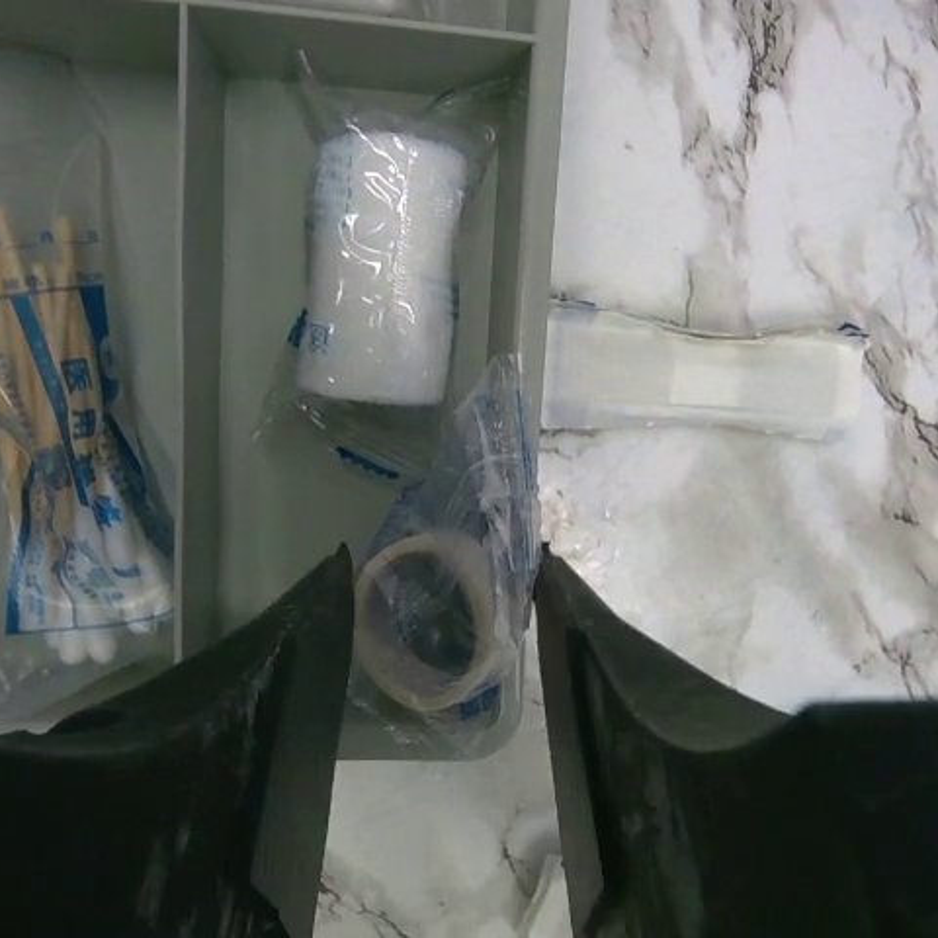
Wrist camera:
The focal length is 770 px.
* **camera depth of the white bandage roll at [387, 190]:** 149 mm
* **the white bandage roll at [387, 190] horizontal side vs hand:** Left
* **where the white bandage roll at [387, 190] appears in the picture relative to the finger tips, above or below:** Above
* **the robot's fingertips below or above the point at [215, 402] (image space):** Below
